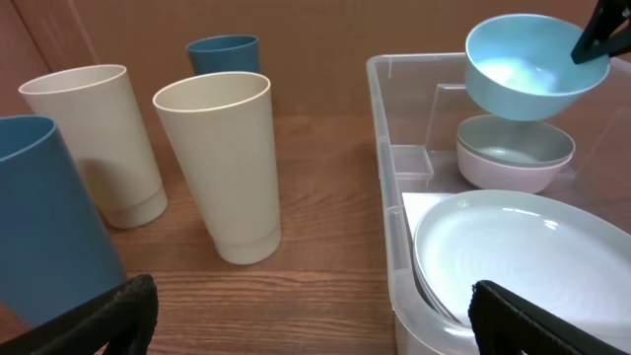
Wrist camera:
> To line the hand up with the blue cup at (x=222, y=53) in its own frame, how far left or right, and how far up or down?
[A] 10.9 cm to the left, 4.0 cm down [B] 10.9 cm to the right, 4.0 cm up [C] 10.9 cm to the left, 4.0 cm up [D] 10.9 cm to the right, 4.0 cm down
[C]
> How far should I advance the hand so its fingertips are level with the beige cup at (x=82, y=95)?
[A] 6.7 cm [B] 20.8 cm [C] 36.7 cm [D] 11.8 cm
[B]
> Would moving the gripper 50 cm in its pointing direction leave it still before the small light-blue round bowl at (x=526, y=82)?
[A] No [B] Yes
[A]
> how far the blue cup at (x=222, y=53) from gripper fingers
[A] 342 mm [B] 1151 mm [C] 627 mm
[A]
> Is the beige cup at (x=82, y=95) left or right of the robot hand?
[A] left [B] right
[A]
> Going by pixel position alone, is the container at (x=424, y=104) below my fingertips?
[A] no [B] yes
[A]
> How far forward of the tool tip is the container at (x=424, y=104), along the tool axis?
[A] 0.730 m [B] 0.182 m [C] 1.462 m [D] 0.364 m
[D]
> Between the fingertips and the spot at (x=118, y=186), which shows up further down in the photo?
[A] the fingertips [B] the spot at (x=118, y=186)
[A]
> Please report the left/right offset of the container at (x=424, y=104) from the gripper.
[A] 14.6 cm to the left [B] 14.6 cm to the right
[B]
